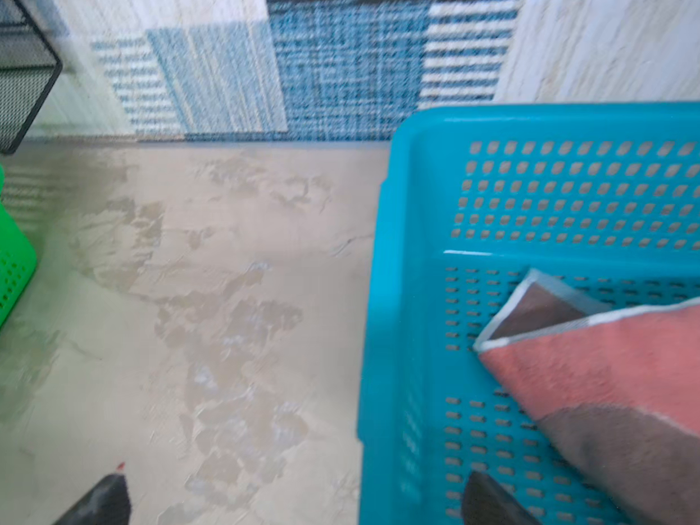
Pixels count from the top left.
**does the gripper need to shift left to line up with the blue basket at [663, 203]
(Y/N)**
N

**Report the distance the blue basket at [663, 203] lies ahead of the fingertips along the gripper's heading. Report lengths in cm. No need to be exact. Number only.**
18

